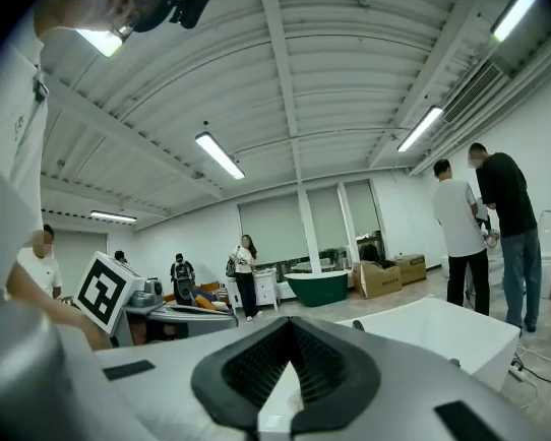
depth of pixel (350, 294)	2.65 metres
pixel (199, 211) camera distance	3.92 metres
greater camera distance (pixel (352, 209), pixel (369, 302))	Pixel (352, 209)
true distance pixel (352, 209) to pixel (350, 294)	1.90 metres
